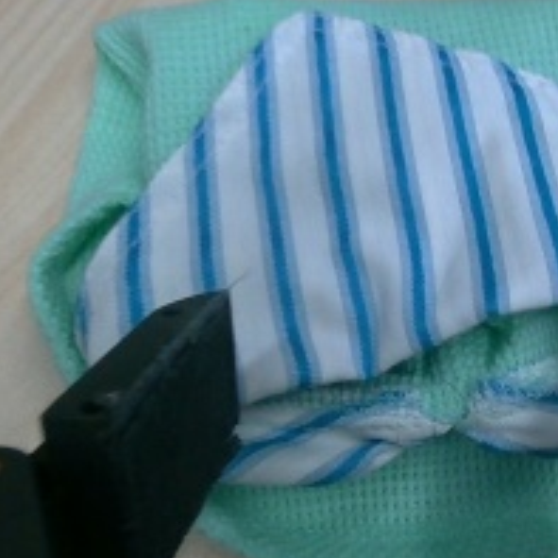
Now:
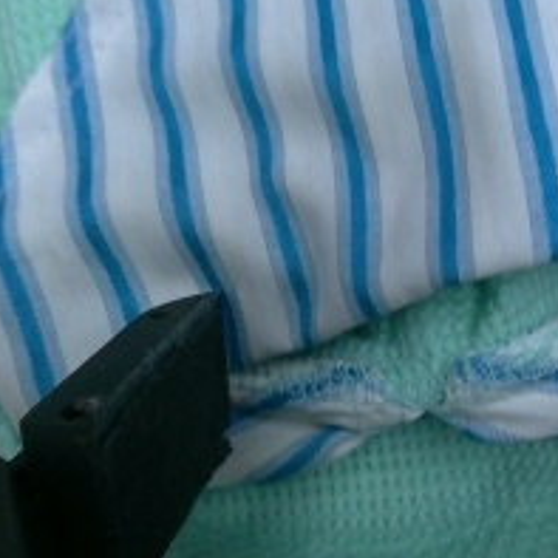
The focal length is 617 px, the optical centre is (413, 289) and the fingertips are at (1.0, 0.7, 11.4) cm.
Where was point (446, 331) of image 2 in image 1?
[470, 363]
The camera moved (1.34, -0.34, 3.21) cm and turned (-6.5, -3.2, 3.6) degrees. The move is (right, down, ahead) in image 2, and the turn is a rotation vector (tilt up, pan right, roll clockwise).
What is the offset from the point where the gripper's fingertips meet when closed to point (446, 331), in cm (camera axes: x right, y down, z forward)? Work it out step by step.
Match in image 1: (470, 363)
Lens distortion: small
With the camera's turn undone = (470, 363) rotated by (6.5, 3.2, -3.6) degrees = (507, 288)
Shift in x = 507 - 446 = 61 px
Pixels from centre = 507 - 413 = 94 px
Depth = (focal length * move right - pixels from centre * move ahead) / shift = (617 * 1.34 - 94 * 3.21) / 61 = (826.78 - 301.74) / 61 = 525.04 / 61 = 8.6 cm
Right of the camera = (x - centre x) * depth / focal length = (446 - 413) * 8.6 / 617 = 0.5 cm
Down from the camera = (y - centre y) * depth / focal length = (331 - 289) * 8.6 / 617 = 0.6 cm
From the fingertips = (right, down, depth) - fingertips = (0.5, 0.6, 8.6) - (1.0, 0.7, 11.4) = (-0.5, -0.1, -2.8) cm
Is that point where the fingertips would close? maybe
